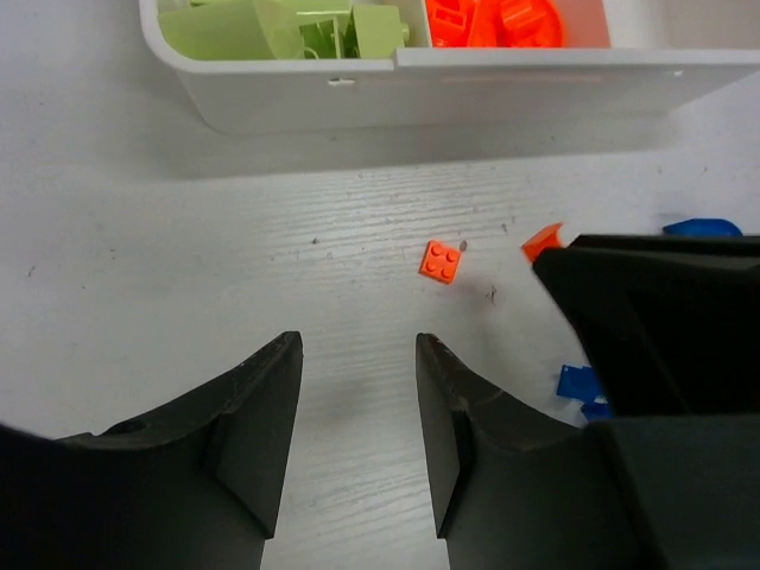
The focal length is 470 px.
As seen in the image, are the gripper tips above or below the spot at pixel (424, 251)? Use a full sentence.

The gripper tips appear below the spot at pixel (424, 251) in the image.

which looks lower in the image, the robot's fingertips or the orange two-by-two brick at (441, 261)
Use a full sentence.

In the image, the robot's fingertips appear lower than the orange two-by-two brick at (441, 261).

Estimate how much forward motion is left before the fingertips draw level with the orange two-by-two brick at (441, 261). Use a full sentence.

Moving straight along its axis, the tool tip reaches the level of the orange two-by-two brick at (441, 261) after 0.065 m.

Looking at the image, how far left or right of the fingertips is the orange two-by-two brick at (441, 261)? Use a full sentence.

With respect to the gripper tips, the lateral displacement of the orange two-by-two brick at (441, 261) is 0.033 m right.

